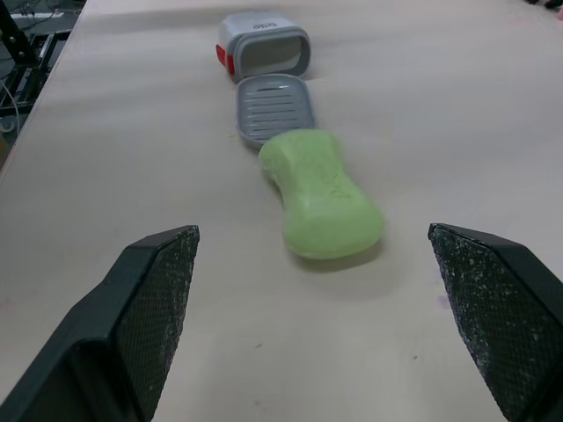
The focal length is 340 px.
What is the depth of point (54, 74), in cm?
31.6
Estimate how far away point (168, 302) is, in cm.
7.8
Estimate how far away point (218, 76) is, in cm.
31.0
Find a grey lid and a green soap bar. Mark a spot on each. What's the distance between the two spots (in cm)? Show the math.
Grey lid: pixel (274, 107), depth ≈ 25.9 cm
Green soap bar: pixel (332, 221), depth ≈ 16.4 cm
Gap across the image ≈ 8.9 cm
Depth gap = 25.9 - 16.4 = 9.5 cm
Total distance = √(gap across the image² + depth gap²) = √(8.9² + 9.5²) = 13.0 cm
